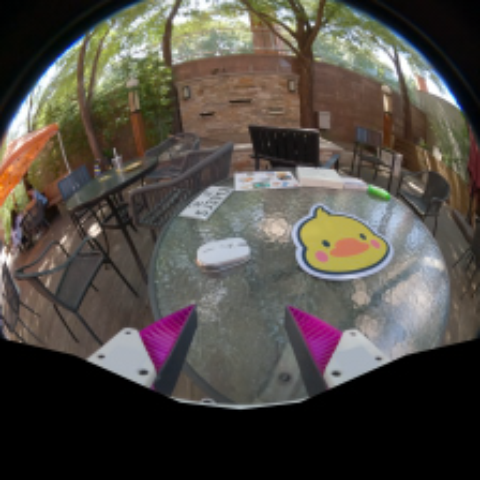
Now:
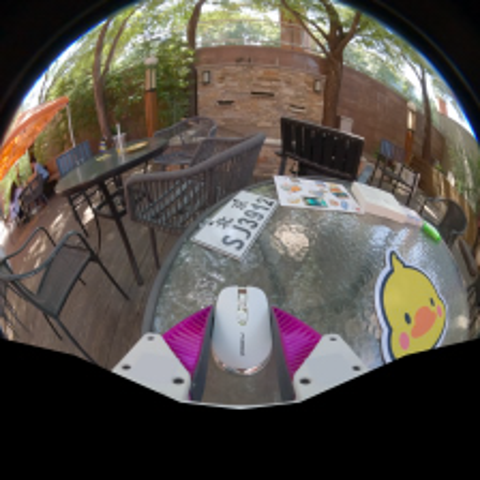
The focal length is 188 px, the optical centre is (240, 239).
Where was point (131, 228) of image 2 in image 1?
[135, 238]
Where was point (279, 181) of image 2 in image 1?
[238, 175]
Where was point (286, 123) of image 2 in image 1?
[252, 129]
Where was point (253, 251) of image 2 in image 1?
[213, 215]
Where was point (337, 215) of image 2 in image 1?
[276, 190]
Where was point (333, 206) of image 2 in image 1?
[274, 186]
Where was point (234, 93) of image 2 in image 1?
[214, 104]
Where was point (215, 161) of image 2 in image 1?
[194, 170]
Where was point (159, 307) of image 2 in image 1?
[161, 247]
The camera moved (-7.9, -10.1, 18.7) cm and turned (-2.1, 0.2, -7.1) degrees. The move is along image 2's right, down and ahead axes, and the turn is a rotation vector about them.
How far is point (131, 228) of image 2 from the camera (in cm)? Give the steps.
Same point in image 1: (135, 238)
Lens distortion: too large to triangulate
Depth ≈ 151.3 cm
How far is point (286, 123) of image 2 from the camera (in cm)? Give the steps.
Same point in image 1: (252, 129)
Lens distortion: too large to triangulate
Depth ≈ 85.2 cm
